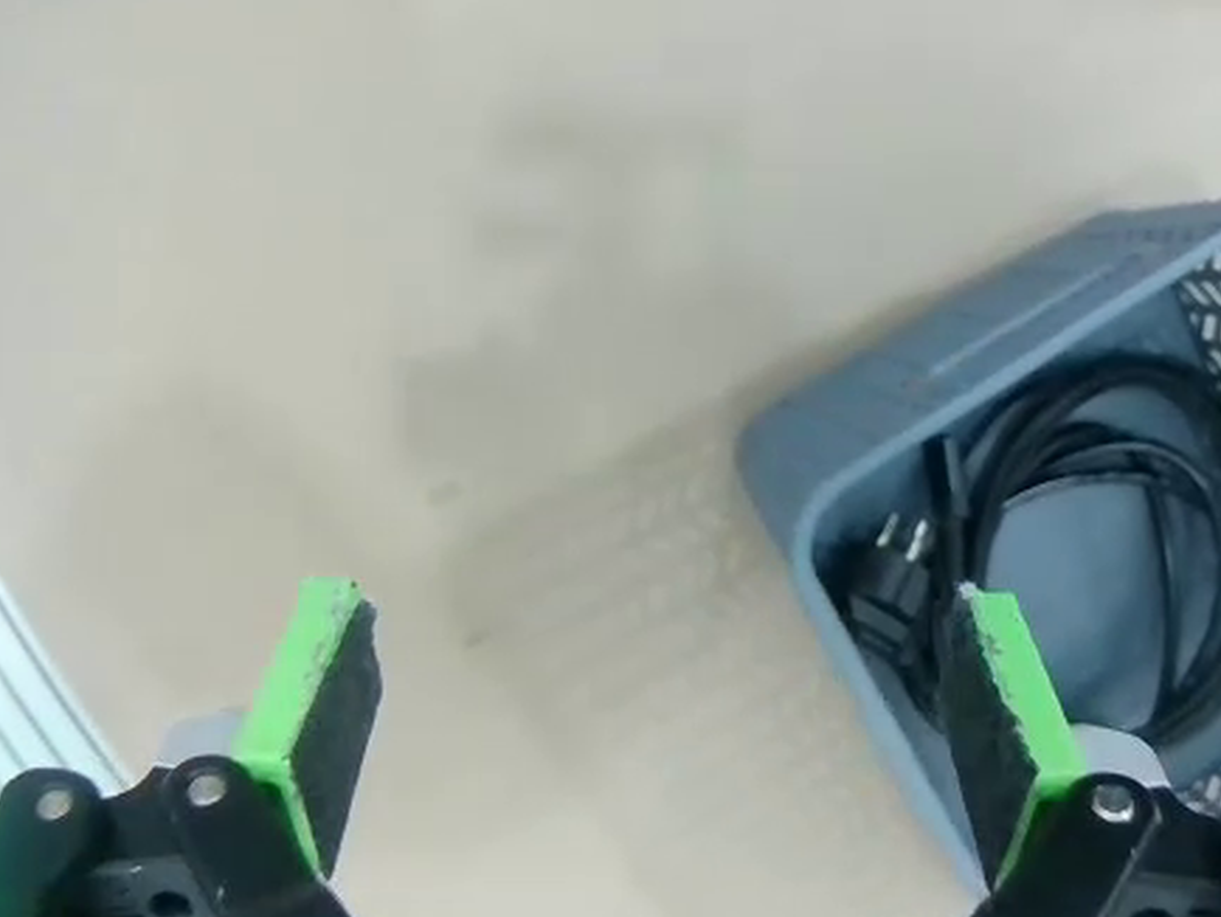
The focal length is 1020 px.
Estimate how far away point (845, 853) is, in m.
0.42
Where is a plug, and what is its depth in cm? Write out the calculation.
Location: (890, 580)
Opposite edges: (883, 655), (895, 515)
Apparent span = sqrt((895 - 883)^2 + (655 - 515)^2) = 141 px
Actual span: about 5.4 cm
Depth = focal length * actual span / apparent span = 1020 * 5.4 / 141 = 39.1 cm
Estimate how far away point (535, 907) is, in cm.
38.8
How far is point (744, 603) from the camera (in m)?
0.39
